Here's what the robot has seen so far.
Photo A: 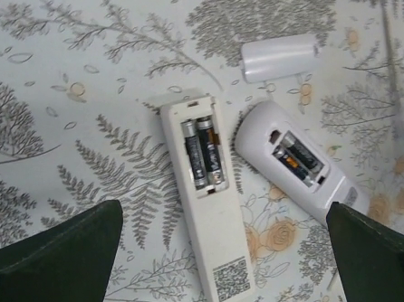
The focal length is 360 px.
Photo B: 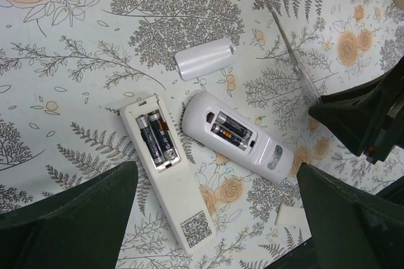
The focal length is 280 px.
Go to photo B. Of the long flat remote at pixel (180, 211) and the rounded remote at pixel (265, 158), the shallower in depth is the long flat remote.
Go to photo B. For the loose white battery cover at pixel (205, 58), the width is 2.8 cm.
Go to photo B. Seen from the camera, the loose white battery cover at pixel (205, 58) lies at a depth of 26.3 cm.
